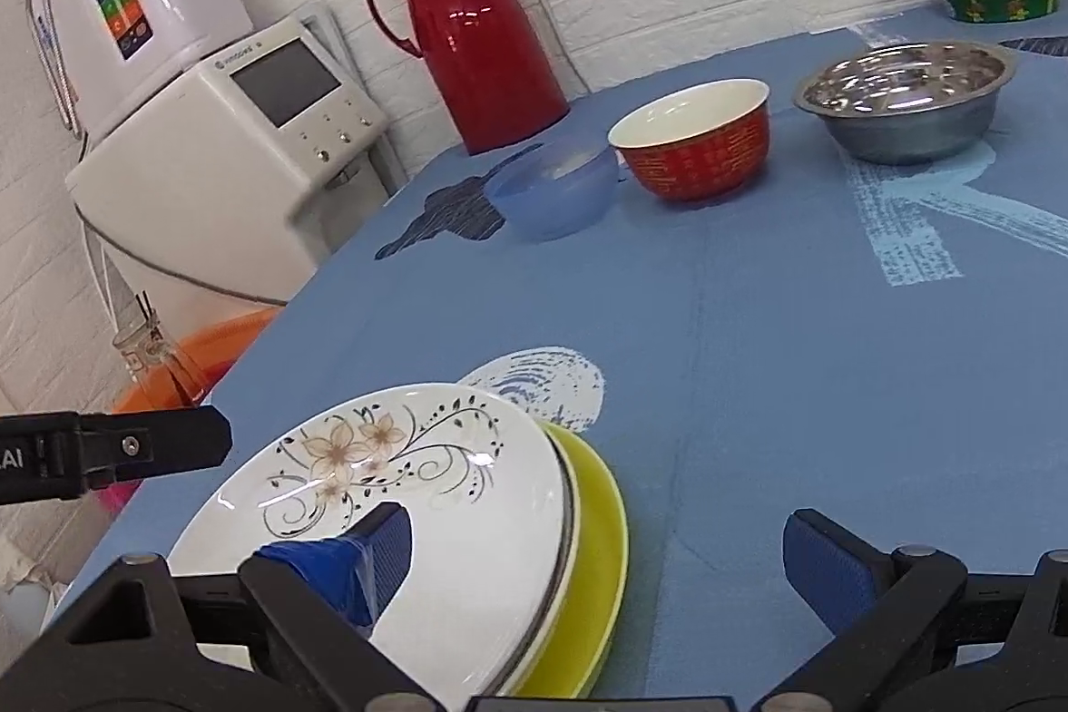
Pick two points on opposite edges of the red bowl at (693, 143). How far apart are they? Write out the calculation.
True size ≈ 9.0 cm
Opposite edges: (627, 164), (768, 122)
Size in the image = sqrt((768 - 627)^2 + (164 - 122)^2) = 147 px
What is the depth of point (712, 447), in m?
0.250
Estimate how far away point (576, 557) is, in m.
0.187
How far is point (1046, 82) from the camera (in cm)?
39.3
